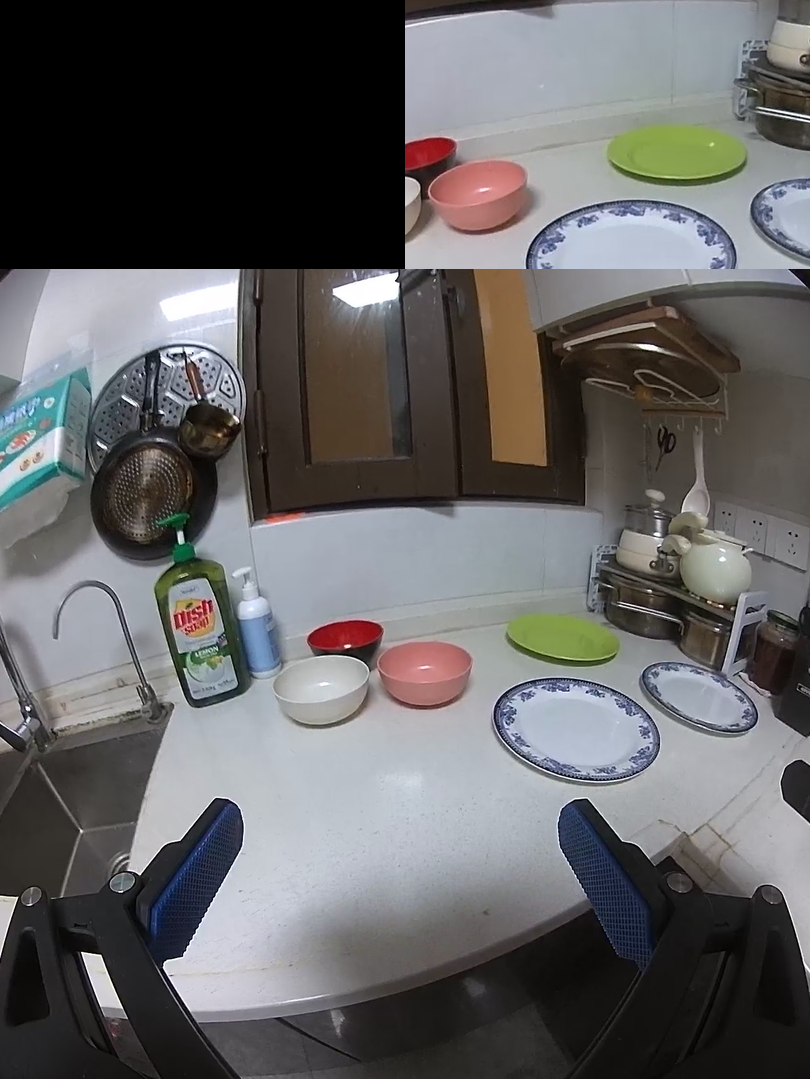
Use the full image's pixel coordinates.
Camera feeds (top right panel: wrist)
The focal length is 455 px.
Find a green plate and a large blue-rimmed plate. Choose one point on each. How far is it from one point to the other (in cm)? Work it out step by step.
Green plate: pixel (677, 153), depth ≈ 65.9 cm
Large blue-rimmed plate: pixel (631, 261), depth ≈ 42.3 cm
Difference across the image ≈ 13.5 cm
Depth difference = 65.9 − 42.3 = 23.6 cm
Straight-line distance = √(difference across the image² + depth difference²) = √(13.5² + 23.6²) = 27.2 cm
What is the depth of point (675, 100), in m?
0.755
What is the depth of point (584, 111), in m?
0.694
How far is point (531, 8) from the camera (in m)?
0.591
